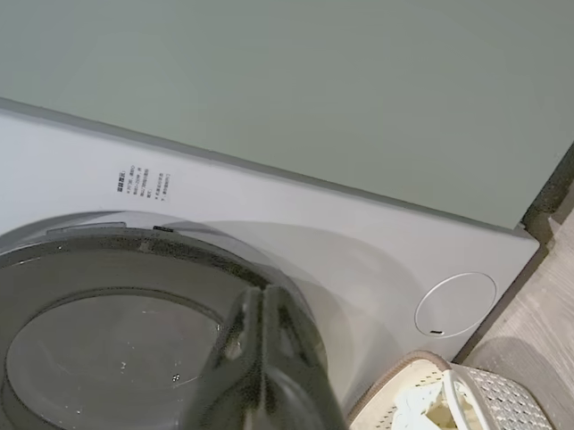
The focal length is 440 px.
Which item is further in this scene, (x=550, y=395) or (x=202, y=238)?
(x=550, y=395)

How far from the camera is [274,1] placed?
354 mm

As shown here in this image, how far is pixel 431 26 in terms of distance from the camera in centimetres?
38.8

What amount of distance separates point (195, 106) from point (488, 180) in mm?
315

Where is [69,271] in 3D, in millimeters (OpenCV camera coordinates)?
(-210, 55, 406)

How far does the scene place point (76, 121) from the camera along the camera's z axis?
372mm

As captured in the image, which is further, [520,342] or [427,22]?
[520,342]

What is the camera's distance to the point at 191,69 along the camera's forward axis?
14.38 inches

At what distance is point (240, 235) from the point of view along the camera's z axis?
0.452 meters

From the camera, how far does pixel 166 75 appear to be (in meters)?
0.364

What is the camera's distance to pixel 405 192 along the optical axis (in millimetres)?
464

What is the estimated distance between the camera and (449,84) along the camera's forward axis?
1.367ft

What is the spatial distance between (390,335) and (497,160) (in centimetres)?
25.3

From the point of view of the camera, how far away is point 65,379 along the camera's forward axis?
1.761 feet

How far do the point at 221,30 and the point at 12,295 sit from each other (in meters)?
0.324

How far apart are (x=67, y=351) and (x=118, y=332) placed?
6.8 centimetres

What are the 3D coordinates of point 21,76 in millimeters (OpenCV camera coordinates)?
(-211, -111, 342)

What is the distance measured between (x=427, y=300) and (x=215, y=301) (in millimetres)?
267

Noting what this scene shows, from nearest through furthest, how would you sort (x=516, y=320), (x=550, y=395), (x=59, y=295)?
(x=59, y=295)
(x=550, y=395)
(x=516, y=320)

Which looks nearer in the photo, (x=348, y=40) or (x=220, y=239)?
(x=348, y=40)

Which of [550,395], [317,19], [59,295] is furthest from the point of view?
[550,395]

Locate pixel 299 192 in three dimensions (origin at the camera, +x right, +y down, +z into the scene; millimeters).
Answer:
(11, -22, 440)

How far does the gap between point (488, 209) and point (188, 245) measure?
332 mm
